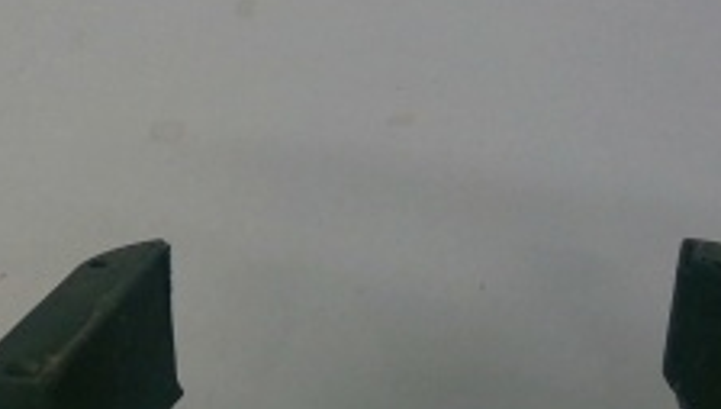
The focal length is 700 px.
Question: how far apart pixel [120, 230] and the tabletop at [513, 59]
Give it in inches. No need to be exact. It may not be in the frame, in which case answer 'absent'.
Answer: That's roughly 4 inches.

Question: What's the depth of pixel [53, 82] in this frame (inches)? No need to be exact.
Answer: 8 inches or so.

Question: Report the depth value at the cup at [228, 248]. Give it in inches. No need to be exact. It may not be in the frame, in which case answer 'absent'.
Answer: absent

